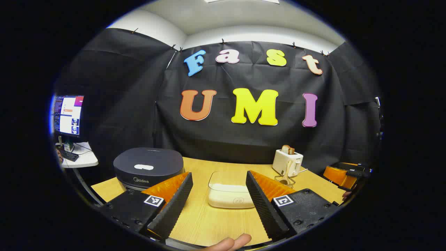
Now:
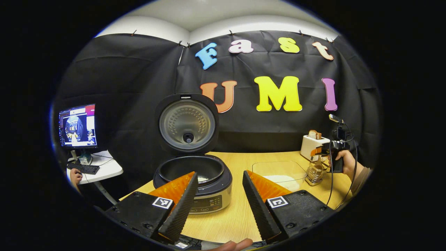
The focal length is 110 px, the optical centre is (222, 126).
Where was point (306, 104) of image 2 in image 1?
[282, 119]
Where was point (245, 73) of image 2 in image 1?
[225, 84]
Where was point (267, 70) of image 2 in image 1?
[247, 82]
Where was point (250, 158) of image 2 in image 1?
[220, 167]
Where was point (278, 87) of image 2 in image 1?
[255, 100]
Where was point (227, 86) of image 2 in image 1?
[206, 95]
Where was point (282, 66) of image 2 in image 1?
[264, 79]
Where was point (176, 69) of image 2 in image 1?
[164, 73]
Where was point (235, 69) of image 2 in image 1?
[217, 79]
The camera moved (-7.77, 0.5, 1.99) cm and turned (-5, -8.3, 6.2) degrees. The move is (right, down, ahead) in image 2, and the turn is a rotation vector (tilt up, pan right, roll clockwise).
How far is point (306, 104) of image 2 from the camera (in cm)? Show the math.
Match in image 1: (282, 119)
Lens distortion: too large to triangulate
Depth ≈ 59.1 cm
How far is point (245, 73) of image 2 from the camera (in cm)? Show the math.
Match in image 1: (225, 84)
Lens distortion: too large to triangulate
Depth ≈ 74.9 cm
